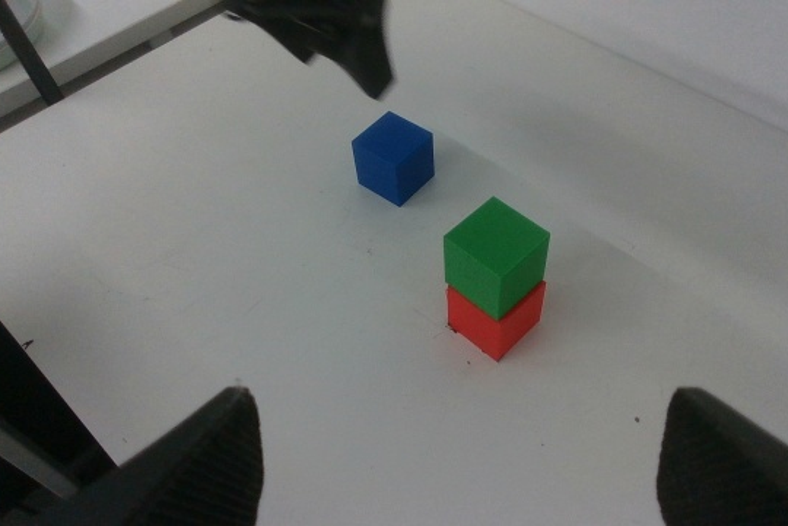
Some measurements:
How far does the blue cube at x=393, y=148 lie from the point of view of this shot (centimetres)? roughly 55.4 cm
Determine whether the green cube at x=498, y=243 is narrower than 10 cm. Reply YES or NO. YES
Find the true width of the blue cube at x=393, y=148. I need it in centimetres. roughly 7.3 cm
Estimate the camera's range to the red cube at x=493, y=335. I need it in centimetres. roughly 46.2 cm
